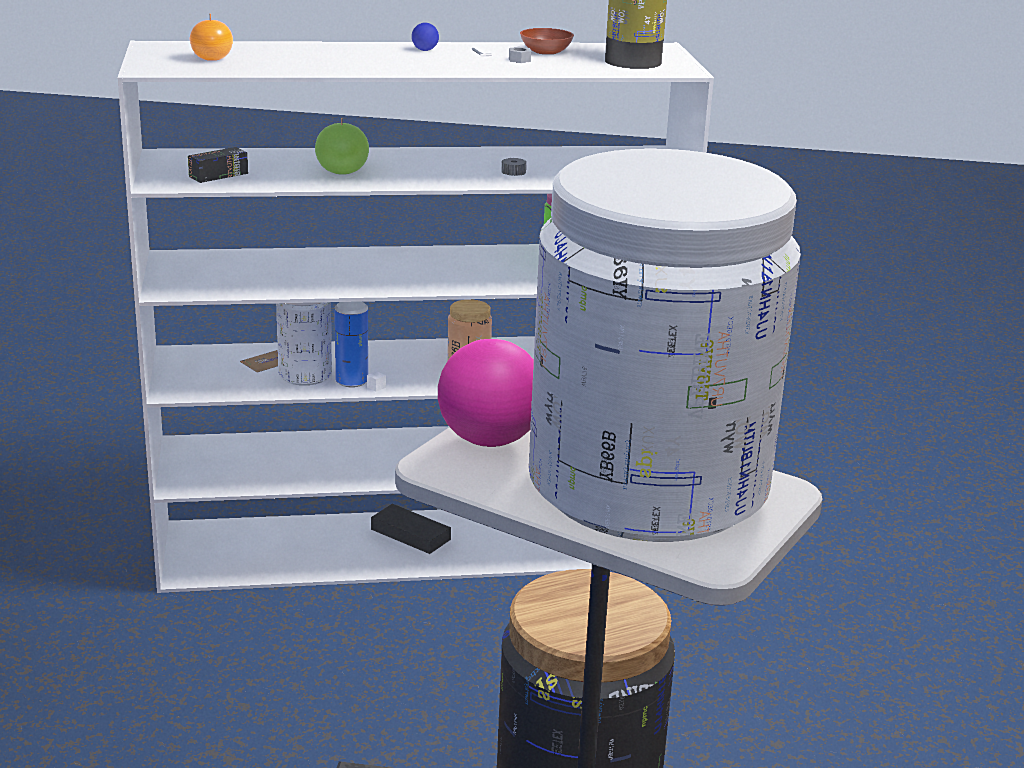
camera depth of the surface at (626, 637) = 71.1 centimeters
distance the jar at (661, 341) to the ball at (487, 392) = 9.1 centimeters
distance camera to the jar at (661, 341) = 46.8 centimeters
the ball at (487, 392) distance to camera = 53.9 centimeters
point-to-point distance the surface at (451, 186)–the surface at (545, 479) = 181.6 centimeters
